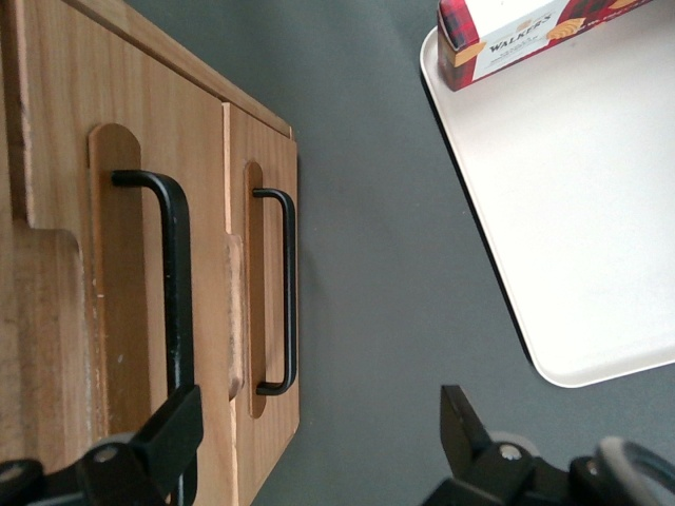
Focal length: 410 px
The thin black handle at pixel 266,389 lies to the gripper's left.
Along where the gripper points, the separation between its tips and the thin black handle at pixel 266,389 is 167 mm.
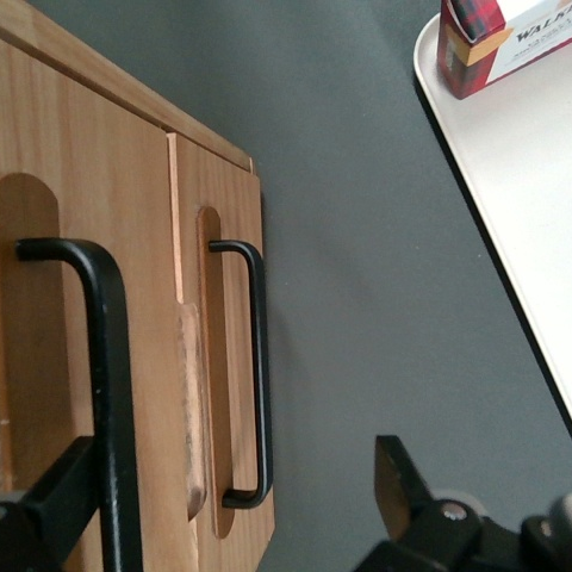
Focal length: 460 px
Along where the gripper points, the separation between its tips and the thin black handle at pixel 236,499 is 121 mm.
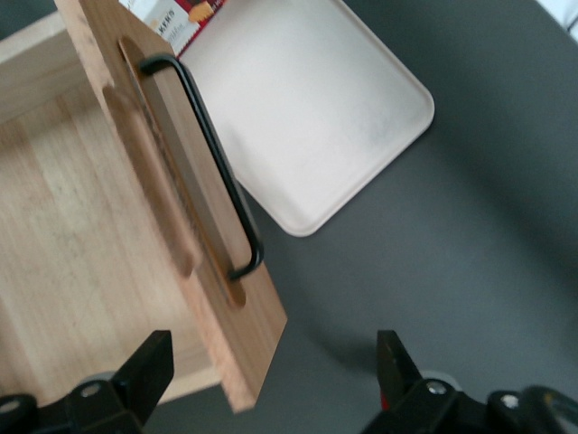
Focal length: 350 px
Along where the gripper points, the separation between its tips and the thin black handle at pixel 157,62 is 74 mm.
